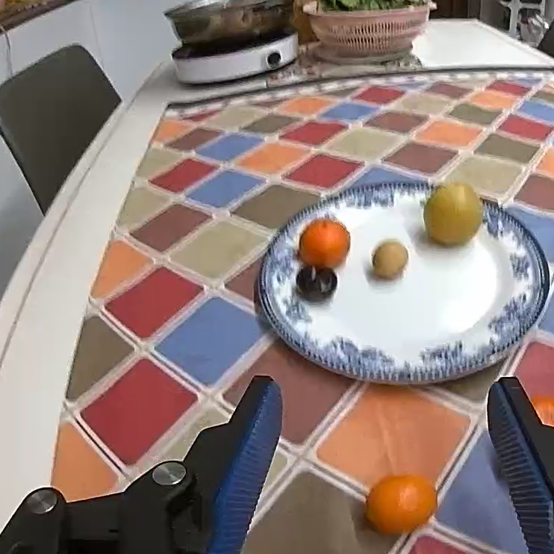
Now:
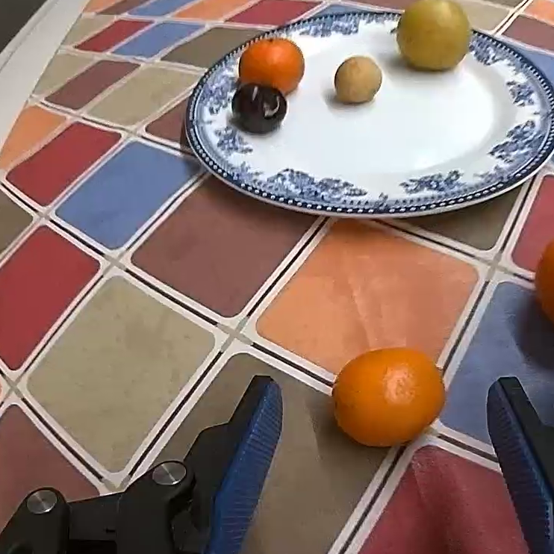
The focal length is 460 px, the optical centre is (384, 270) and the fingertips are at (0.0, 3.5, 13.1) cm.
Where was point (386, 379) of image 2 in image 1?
[399, 494]
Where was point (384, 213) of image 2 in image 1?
[407, 379]
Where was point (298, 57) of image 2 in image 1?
[345, 236]
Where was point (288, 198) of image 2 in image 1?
[339, 365]
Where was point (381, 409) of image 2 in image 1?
[395, 511]
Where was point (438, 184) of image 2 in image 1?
[446, 355]
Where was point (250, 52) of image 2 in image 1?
[308, 234]
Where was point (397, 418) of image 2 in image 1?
[405, 517]
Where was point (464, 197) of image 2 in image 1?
[464, 367]
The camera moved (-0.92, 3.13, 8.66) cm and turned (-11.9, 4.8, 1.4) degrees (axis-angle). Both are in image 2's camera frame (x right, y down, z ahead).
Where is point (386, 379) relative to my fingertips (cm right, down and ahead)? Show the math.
Match in image 1: (399, 494)
Lens distortion: large, but it has little effect on this depth
Without the rotation = (399, 494) rotated by (11.9, -4.8, -1.4) degrees = (365, 385)
Parallax in x = 365 - 386 = -21 px
Pixels from centre = 365 - 384 = -19 px
Depth = (focal length * move right - pixels from centre * move ahead) / parallax = (460 * (-0.92) - (-19) * 8.66) / (-21) = (-423.2 - (-164.54)) / (-21) = -258.66 / (-21) = 12.3 cm
Right of the camera = (x - centre x) * depth / focal length = (386 - 384) * 12.3 / 460 = 0.1 cm
Down from the camera = (y - centre y) * depth / focal length = (379 - 270) * 12.3 / 460 = 2.9 cm
Offset = (right, down, depth) - fingertips = (0.1, 2.9, 12.3) - (0.0, 3.5, 13.1) = (0.1, -0.6, -0.8) cm
Would closing now pinch that exact spot? yes
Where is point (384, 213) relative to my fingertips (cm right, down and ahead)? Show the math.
Match in image 1: (407, 379)
Lens distortion: small
Without the rotation = (407, 379) rotated by (11.9, -4.8, -1.4) degrees = (370, 281)
Parallax in y = 281 - 213 = 68 px
Pixels from centre = 281 - 270 = 11 px
Depth = (focal length * move down - pixels from centre * move ahead) / parallax = (460 * 3.13 - 11 * 8.66) / 68 = (1439.8 - 95.26) / 68 = 1344.54 / 68 = 19.8 cm
Right of the camera = (x - centre x) * depth / focal length = (384 - 384) * 19.8 / 460 = 0.0 cm
Down from the camera = (y - centre y) * depth / focal length = (213 - 270) * 19.8 / 460 = -2.5 cm
Offset = (right, down, depth) - fingertips = (0.0, -2.5, 19.8) - (0.0, 3.5, 13.1) = (0.0, -6.0, 6.7) cm
Would closing now pinch that exact spot? no
